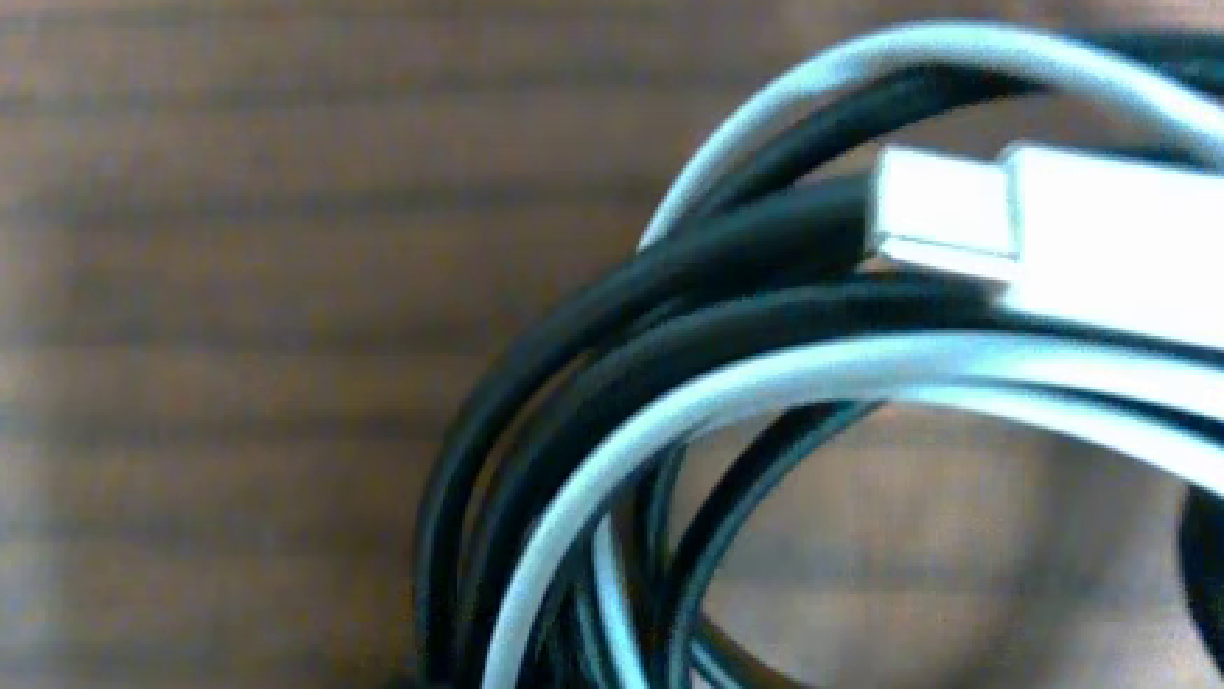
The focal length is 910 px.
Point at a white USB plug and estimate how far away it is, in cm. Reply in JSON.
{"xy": [1124, 245], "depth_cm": 5.8}
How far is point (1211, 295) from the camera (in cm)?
5.8
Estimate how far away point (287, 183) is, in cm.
9.8
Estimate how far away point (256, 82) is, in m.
0.097
